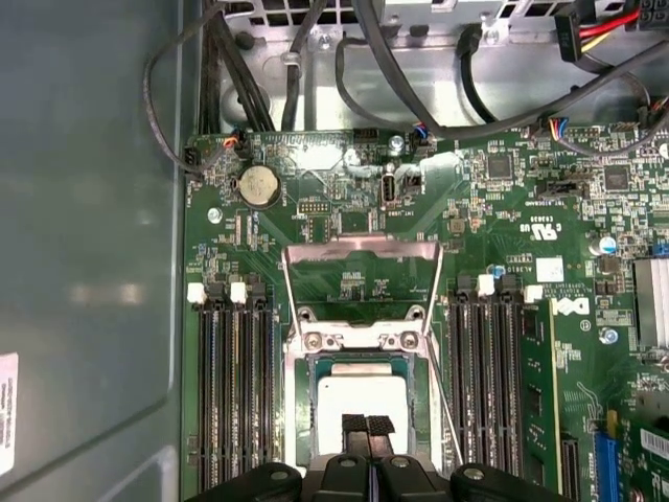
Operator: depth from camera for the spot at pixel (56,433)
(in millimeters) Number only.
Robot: 124
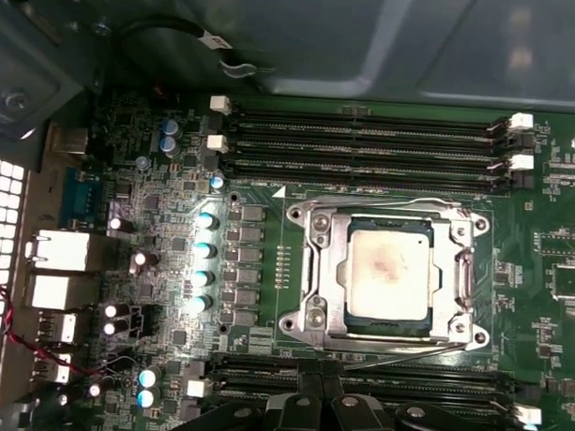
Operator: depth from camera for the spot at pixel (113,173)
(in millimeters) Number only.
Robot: 196
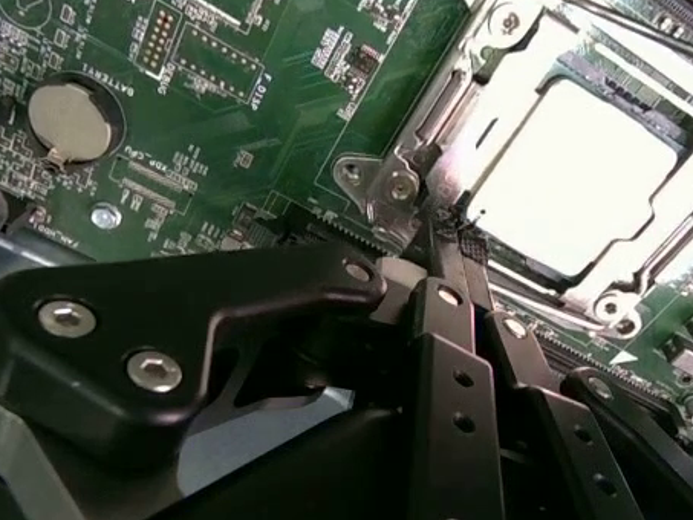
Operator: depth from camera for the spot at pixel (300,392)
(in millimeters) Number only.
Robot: 111
